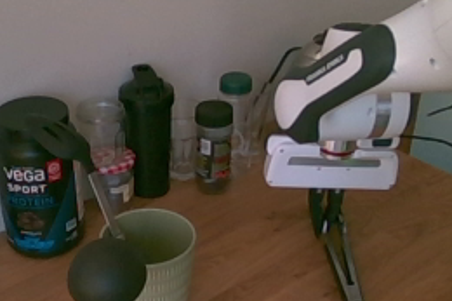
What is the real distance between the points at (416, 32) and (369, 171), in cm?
39.4
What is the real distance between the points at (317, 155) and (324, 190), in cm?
6.8
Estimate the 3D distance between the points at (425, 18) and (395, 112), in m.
0.215
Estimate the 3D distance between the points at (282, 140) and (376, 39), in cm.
33.9
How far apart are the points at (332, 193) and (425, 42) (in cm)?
43.2
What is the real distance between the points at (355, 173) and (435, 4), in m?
0.425
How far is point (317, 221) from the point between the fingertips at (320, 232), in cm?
3.2
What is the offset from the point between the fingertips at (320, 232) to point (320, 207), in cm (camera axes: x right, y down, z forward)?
-0.9, -4.2, -3.6
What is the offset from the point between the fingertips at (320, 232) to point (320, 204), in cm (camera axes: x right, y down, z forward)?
-1.0, -4.7, -3.9
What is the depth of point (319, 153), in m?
1.017
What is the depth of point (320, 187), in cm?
105.4
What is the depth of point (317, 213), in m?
1.077
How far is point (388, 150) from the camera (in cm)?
100.3
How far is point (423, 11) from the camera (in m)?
0.666
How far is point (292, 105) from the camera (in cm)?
85.0
